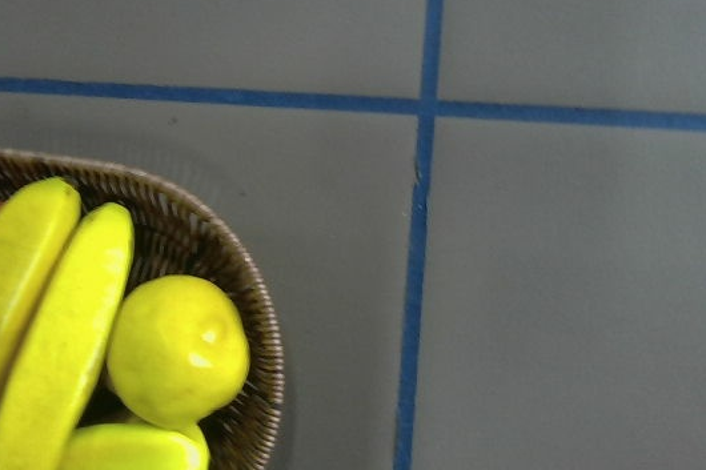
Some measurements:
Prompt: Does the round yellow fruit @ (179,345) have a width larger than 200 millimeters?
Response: no

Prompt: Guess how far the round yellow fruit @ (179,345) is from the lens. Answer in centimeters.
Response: 30.1

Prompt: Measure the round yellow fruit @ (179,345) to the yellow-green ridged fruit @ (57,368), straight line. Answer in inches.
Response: 2.2

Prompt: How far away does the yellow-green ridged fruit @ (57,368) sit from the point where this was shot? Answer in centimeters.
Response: 29.2

